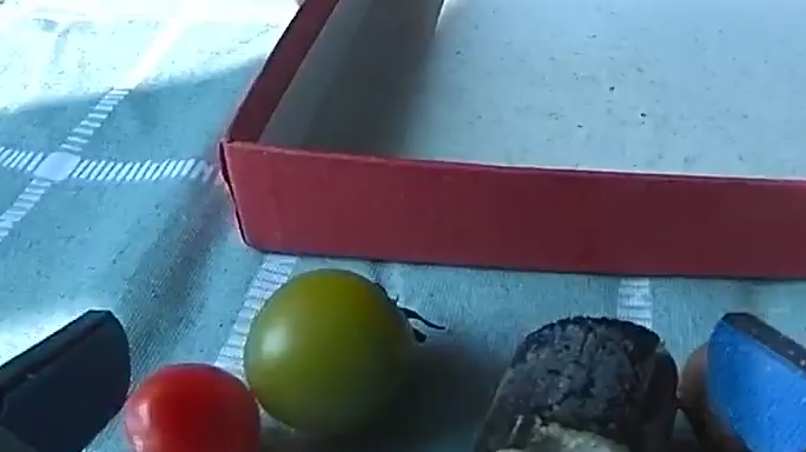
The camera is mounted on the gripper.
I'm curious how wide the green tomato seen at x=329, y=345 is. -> 0.032 metres
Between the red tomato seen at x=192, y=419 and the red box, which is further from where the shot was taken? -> the red box
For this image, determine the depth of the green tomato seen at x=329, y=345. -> 0.167 metres
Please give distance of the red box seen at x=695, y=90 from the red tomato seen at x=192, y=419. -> 0.198 metres
